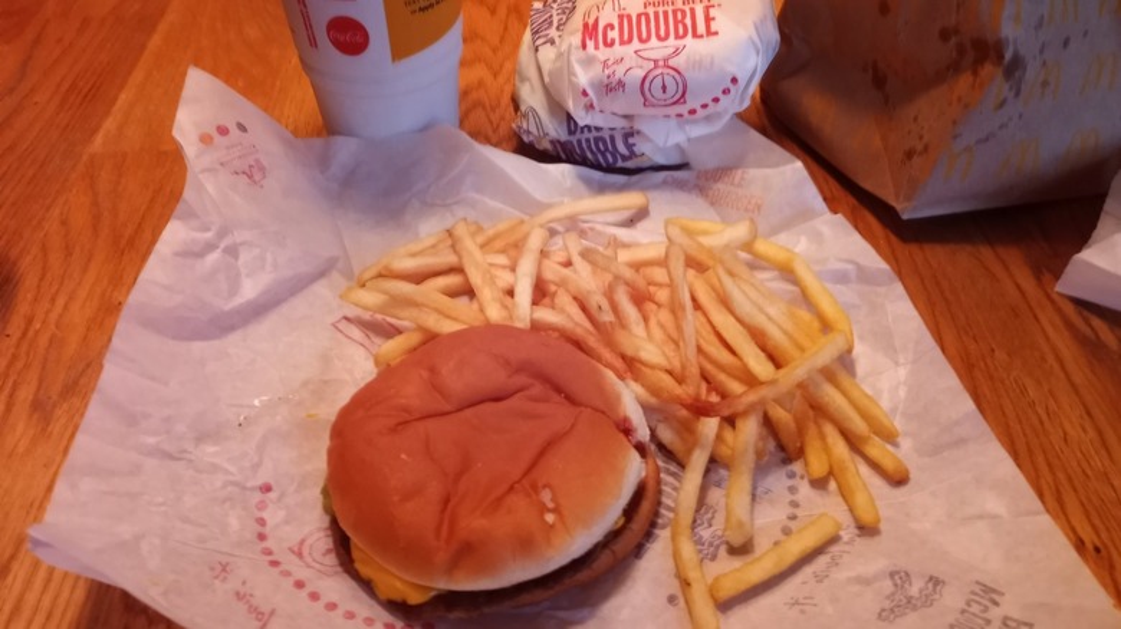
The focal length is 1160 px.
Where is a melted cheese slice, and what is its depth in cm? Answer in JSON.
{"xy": [388, 580], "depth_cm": 34.2}
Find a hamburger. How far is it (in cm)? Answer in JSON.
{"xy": [489, 474], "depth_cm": 34.5}
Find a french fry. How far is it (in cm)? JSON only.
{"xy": [789, 352], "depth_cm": 38.9}
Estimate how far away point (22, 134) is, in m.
0.505
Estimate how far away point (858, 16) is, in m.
0.480
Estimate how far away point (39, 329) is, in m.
0.423
